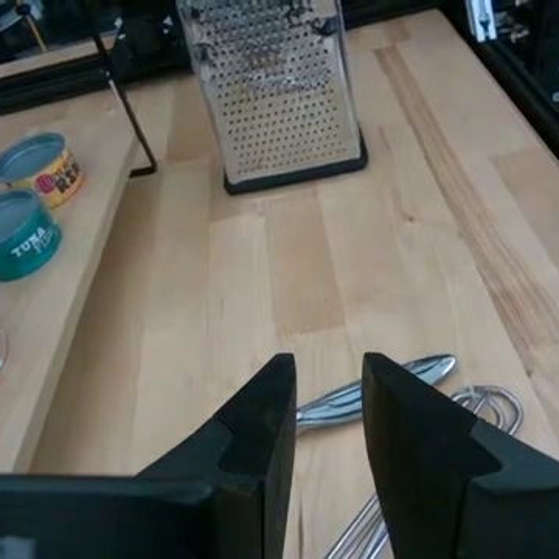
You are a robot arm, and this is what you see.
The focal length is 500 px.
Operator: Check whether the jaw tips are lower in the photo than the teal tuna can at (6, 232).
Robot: Yes
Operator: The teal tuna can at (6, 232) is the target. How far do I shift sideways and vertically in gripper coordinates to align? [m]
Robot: Left by 0.202 m, then down by 0.029 m
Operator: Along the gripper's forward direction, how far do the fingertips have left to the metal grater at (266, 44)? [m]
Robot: 0.299 m
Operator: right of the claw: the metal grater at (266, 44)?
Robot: No
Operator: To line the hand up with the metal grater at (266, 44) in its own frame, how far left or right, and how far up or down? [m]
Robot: Left by 0.021 m, then up by 0.095 m
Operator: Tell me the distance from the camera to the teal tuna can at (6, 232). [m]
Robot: 0.349 m
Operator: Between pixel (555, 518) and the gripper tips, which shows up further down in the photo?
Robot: Pixel (555, 518)
